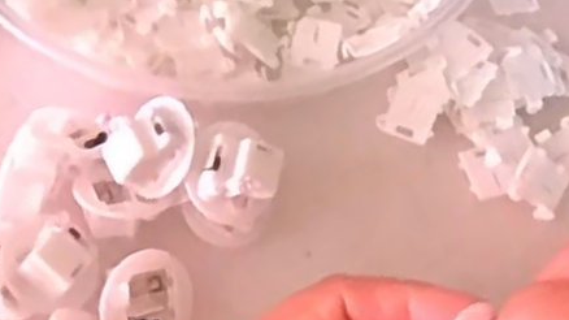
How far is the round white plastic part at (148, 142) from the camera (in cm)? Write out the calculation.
Endpoints: (154, 98), (154, 200)
Real size ≈ 3.3 cm
Size in the image = 200 - 98 = 102 px
Focal length ≈ 860 px
Distance = focal length × real size / size in the image = 860 × 3.3 / 102 = 27.8 cm
